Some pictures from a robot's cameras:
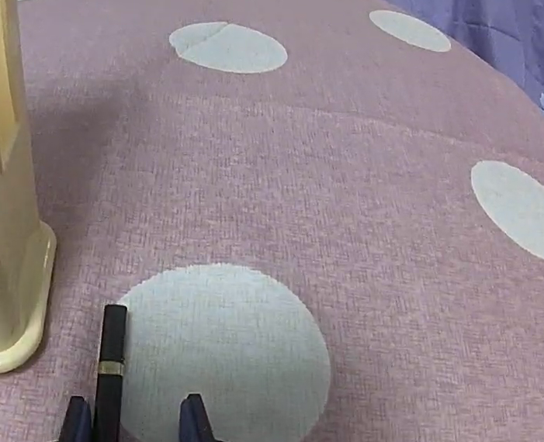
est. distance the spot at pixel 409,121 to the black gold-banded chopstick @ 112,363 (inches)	8.1
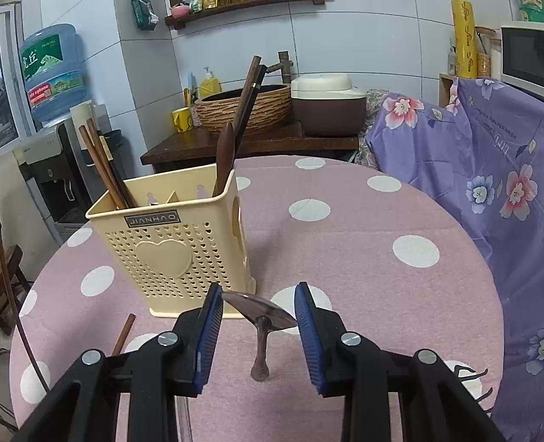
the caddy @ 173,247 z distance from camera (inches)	8.5
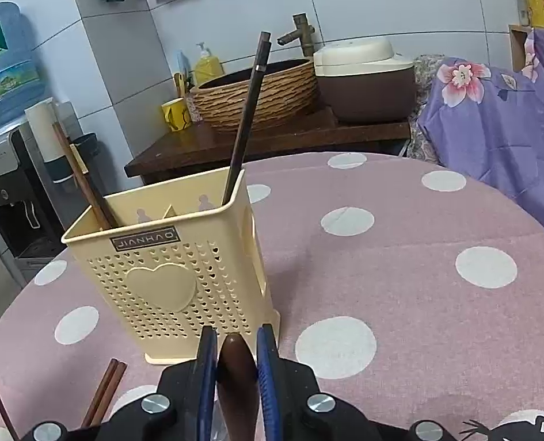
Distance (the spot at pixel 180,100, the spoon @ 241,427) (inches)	47.4
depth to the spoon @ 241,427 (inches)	4.3
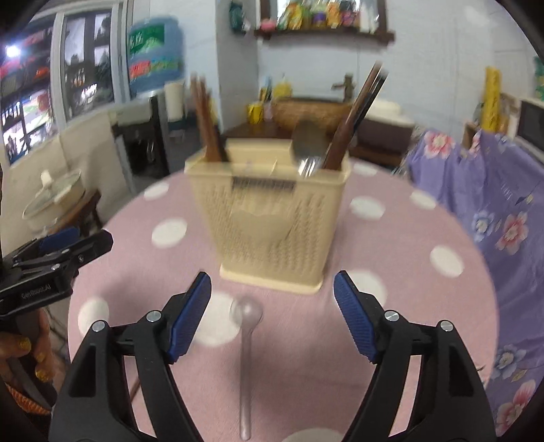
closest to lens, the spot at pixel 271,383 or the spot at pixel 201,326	spot at pixel 271,383
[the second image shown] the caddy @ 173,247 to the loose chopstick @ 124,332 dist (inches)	6.0
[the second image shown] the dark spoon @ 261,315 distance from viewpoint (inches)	5.2
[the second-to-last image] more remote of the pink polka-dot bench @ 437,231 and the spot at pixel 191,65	spot at pixel 191,65
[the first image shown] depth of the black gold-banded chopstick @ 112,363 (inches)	4.9
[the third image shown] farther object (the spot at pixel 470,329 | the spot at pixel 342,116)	spot at pixel 342,116
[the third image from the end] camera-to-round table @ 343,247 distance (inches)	14.0
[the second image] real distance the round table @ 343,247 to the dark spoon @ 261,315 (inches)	9.8
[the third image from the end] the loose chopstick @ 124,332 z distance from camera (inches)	10.3
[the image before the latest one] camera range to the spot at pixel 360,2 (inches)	39.4
